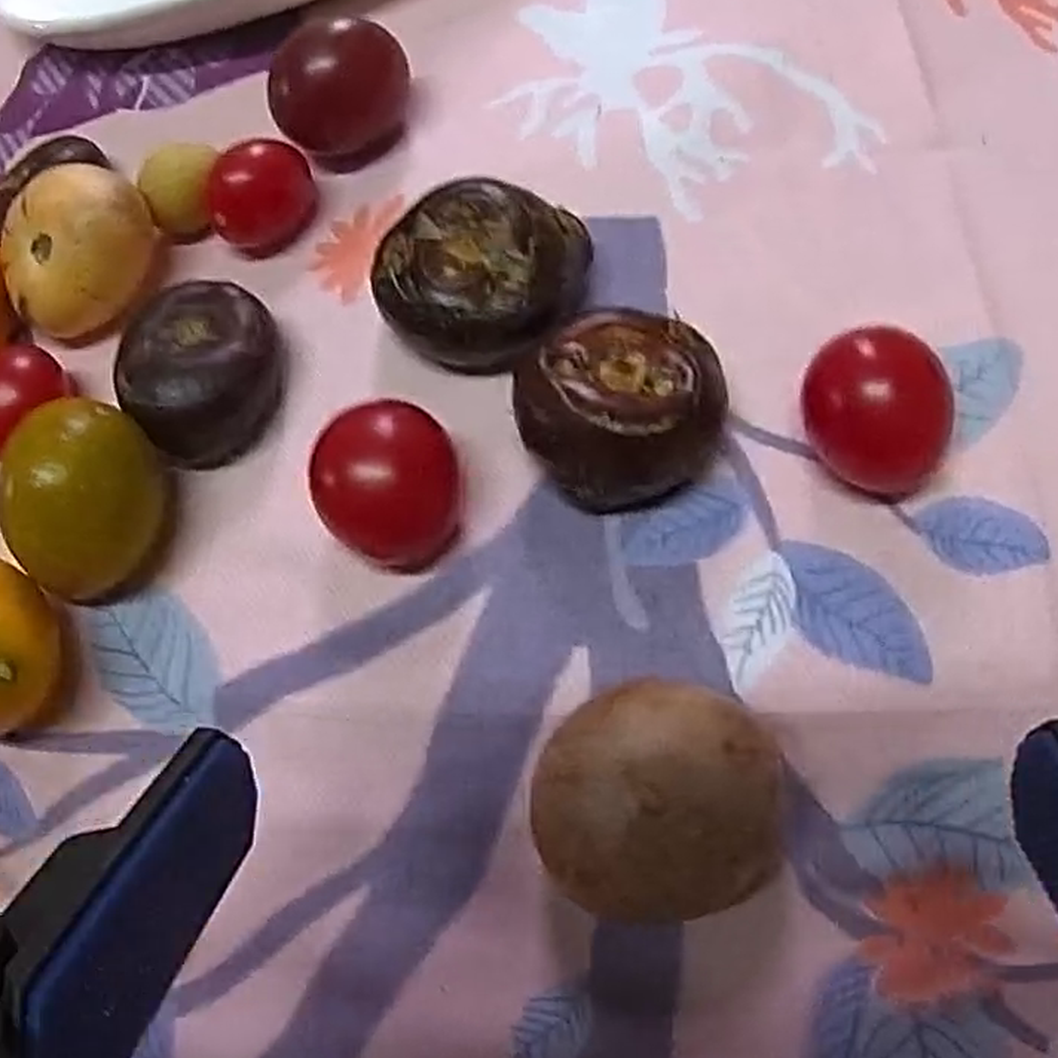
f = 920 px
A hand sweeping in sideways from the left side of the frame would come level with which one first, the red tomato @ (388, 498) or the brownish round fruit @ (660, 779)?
the red tomato
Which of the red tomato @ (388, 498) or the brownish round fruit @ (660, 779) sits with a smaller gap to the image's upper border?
the red tomato
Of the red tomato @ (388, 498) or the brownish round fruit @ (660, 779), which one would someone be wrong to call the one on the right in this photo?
the red tomato
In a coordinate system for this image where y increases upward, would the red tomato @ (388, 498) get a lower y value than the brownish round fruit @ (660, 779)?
no
